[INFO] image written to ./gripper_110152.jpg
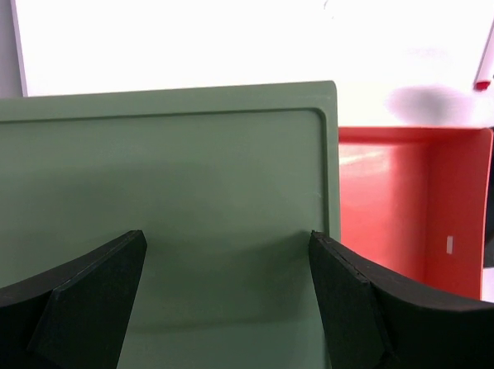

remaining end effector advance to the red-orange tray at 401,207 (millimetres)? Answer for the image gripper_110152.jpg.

100 millimeters from the fingertips.

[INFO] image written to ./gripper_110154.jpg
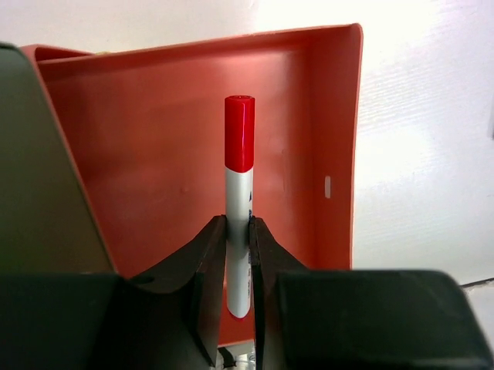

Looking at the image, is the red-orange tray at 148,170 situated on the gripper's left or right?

Left, I think.

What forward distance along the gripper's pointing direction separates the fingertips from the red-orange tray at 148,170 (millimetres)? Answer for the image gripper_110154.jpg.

61 millimeters more.

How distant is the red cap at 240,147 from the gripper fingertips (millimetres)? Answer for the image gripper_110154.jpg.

Around 45 millimeters, I'd say.

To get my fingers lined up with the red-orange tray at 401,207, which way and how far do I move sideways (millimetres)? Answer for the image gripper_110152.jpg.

It's 156 millimeters right.

